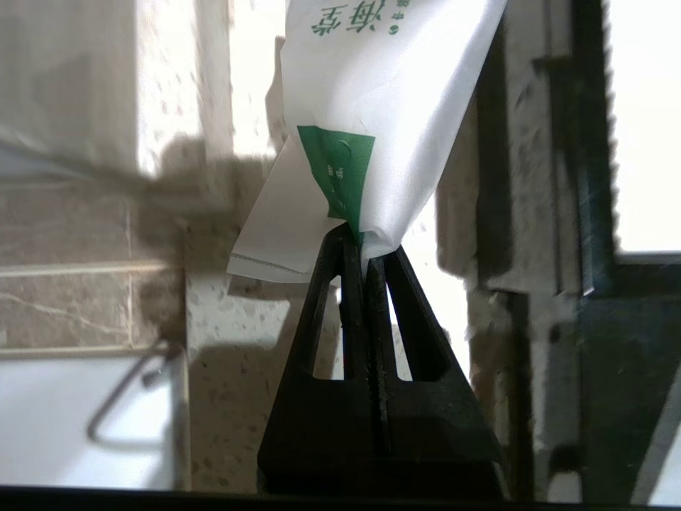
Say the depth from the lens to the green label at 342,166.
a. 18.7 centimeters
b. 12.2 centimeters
b.
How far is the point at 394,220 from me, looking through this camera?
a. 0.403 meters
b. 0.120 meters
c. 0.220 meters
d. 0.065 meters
b.
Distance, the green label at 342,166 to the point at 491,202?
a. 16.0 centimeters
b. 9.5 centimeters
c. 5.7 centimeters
c.
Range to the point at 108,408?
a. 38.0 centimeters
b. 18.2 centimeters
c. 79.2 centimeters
a.
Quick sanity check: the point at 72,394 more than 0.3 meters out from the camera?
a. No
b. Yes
b.
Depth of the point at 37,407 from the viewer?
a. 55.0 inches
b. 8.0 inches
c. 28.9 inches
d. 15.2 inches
d.
